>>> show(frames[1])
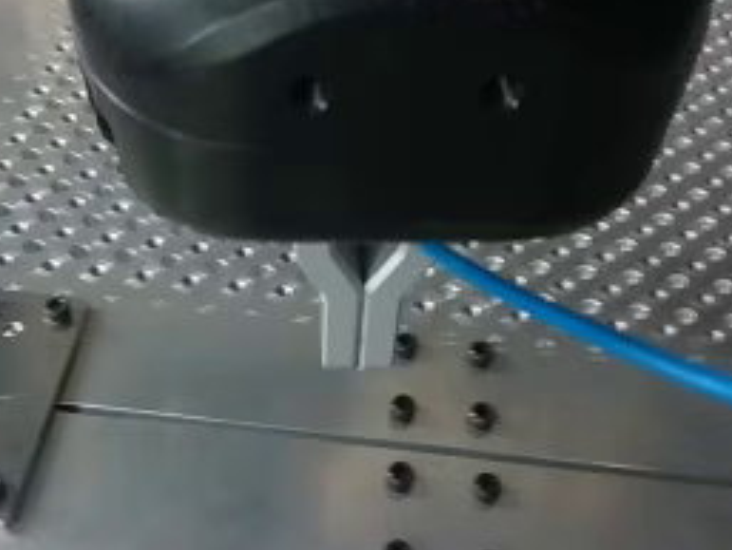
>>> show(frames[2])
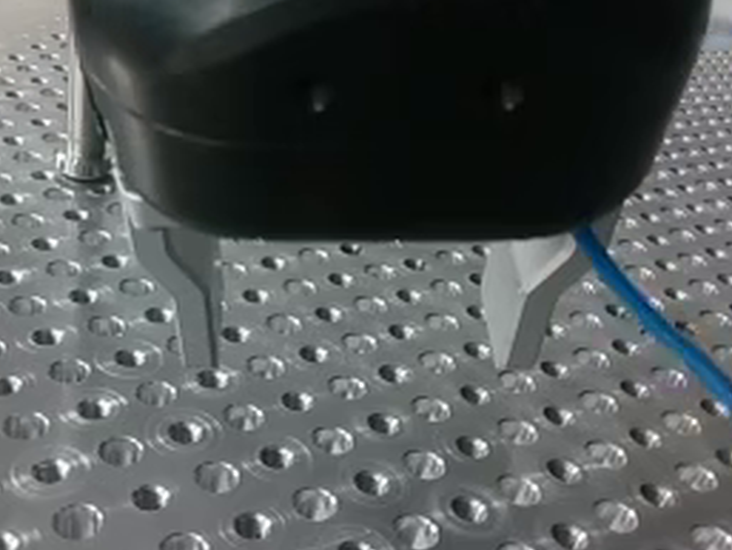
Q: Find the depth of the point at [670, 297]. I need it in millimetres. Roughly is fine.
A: Approximately 276 mm
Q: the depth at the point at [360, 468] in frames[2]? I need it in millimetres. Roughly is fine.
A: Approximately 179 mm
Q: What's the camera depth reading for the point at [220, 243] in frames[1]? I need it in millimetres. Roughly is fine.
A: Approximately 380 mm
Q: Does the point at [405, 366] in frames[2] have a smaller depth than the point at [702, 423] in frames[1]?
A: Yes
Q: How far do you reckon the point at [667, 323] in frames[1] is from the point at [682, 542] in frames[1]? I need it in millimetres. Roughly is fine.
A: Approximately 102 mm
